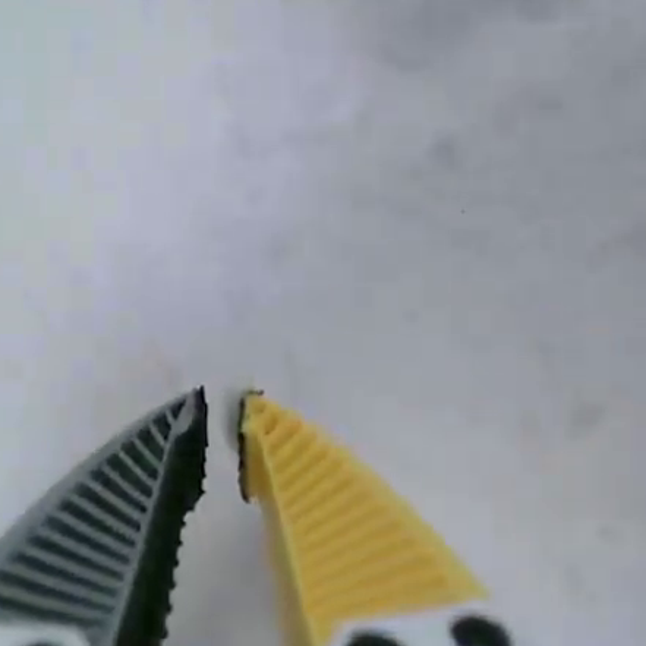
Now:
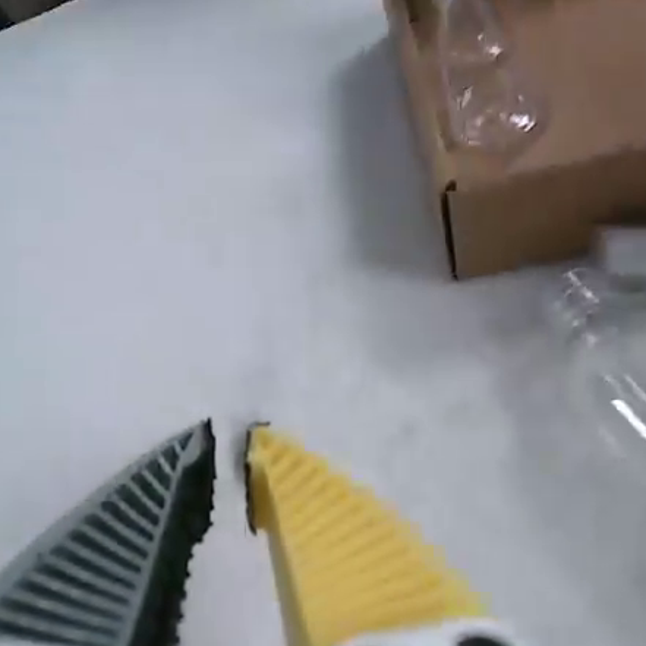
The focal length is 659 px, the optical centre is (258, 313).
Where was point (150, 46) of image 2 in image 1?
out of view
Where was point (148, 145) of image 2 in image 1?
out of view
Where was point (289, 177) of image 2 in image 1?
out of view
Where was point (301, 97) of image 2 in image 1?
out of view
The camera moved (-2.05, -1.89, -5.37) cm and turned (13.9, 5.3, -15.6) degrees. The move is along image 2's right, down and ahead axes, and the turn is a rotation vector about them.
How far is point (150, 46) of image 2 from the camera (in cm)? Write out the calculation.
Same point in image 1: out of view, so can't triangulate
Depth by eye ≈ 40.1 cm
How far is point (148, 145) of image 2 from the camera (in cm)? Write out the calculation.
Same point in image 1: out of view, so can't triangulate
Depth by eye ≈ 35.1 cm
